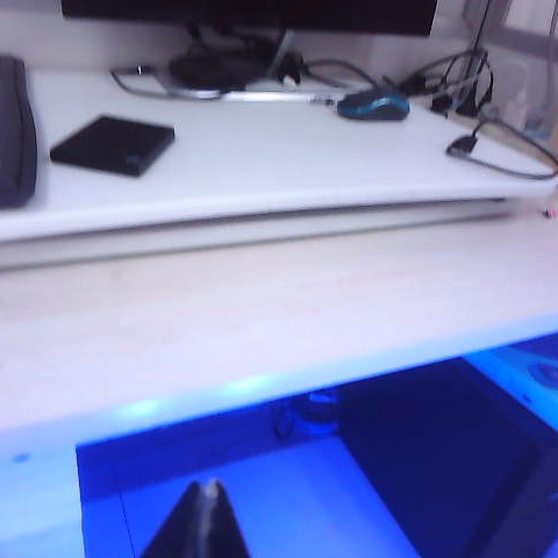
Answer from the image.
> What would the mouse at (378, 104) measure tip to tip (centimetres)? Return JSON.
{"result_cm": 9.2}
